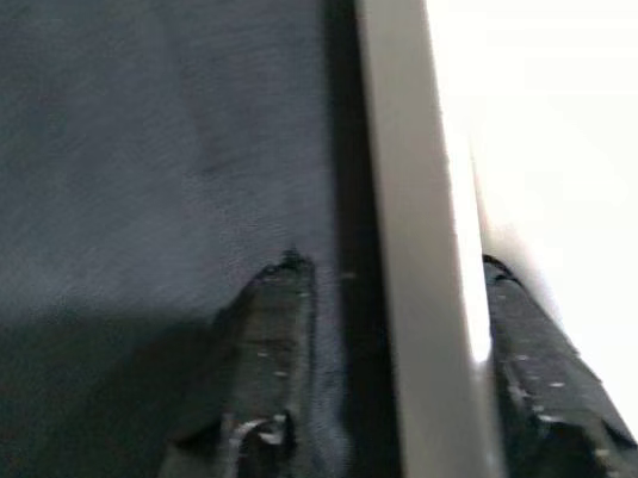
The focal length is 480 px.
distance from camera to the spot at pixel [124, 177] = 9.7 cm
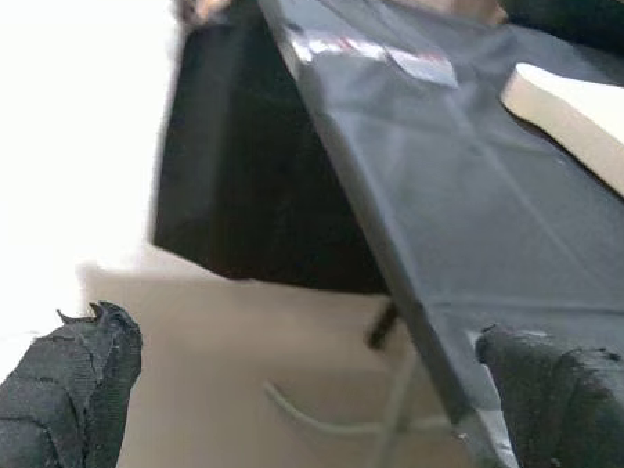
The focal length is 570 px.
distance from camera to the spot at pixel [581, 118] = 51.6 cm
